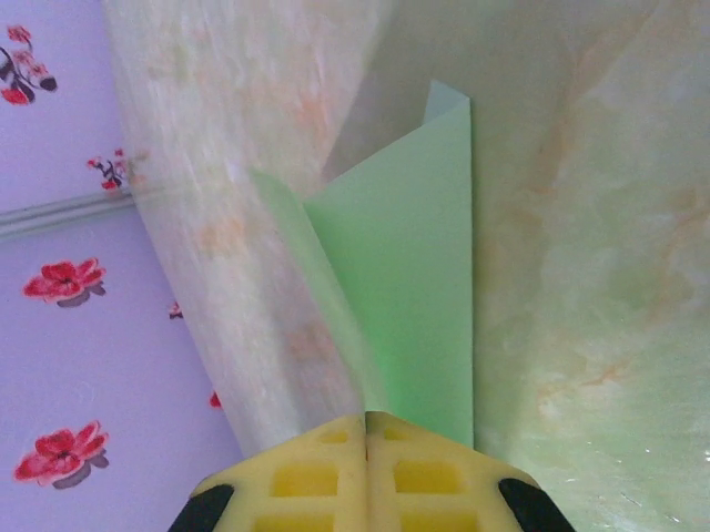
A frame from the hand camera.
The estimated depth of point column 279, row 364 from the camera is 0.327 metres.
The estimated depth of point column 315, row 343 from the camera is 0.249 metres.
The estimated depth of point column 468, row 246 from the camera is 0.125 metres.
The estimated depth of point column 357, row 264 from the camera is 0.179 metres.
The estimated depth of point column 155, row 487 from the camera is 0.654 metres.
